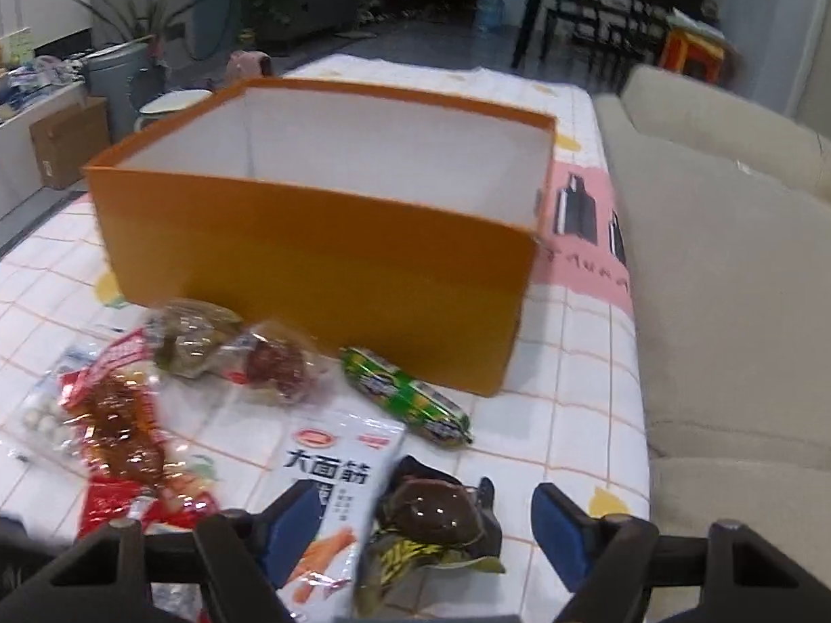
Q: If this image were a map with north pointing up, which of the dark black-and-yellow pack located at (429, 525) or the green pack located at (408, 399) would lie further north?
A: the dark black-and-yellow pack
B: the green pack
A: B
Q: If a banner gradually covered the image from the top down, which of the dark black-and-yellow pack located at (429, 525) or the green pack located at (408, 399) would be hidden first?
A: the dark black-and-yellow pack
B: the green pack
A: B
